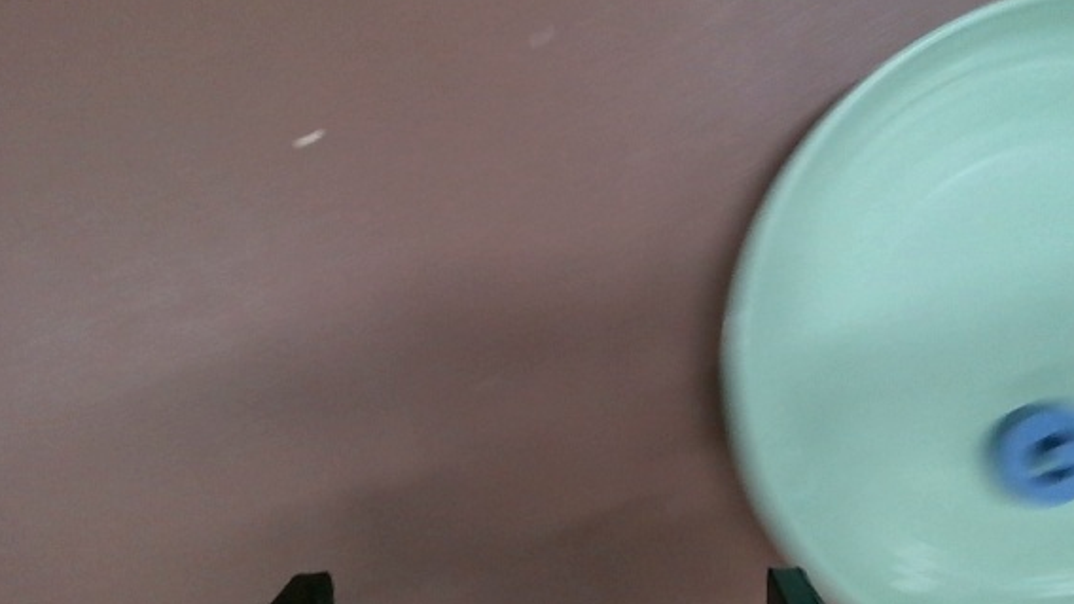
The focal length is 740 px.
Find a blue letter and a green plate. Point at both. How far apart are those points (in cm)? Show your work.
Blue letter: at (1048, 453), depth ≈ 22.2 cm
Green plate: at (879, 294), depth ≈ 22.2 cm
Difference in the image plane ≈ 7.2 cm
Depth difference = 22.2 − 22.2 = 0.0 cm
Straight-line distance = √(difference in the image plane² + depth difference²) = √(7.2² + 0.0²) = 7.2 cm
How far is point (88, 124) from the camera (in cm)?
23.8
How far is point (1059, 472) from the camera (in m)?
0.22
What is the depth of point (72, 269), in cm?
24.6
